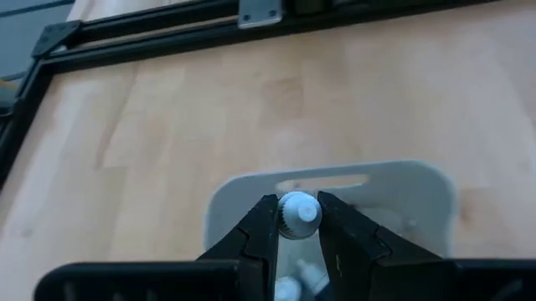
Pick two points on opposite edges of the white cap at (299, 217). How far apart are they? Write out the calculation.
Real span: about 1.6 cm
Edge pixels: (299, 191), (299, 238)
Apparent span = 238 - 191 = 47 px
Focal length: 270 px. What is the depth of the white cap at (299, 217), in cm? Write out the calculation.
Distance = focal length * real span / apparent span = 270 * 1.6 / 47 = 9.2 cm
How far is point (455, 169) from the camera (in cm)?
21.3
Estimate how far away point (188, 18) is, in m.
0.338
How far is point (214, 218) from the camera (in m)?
0.157
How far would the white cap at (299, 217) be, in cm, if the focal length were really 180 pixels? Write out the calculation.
Distance = focal length * real span / apparent span = 180 * 1.6 / 47 = 6.1 cm
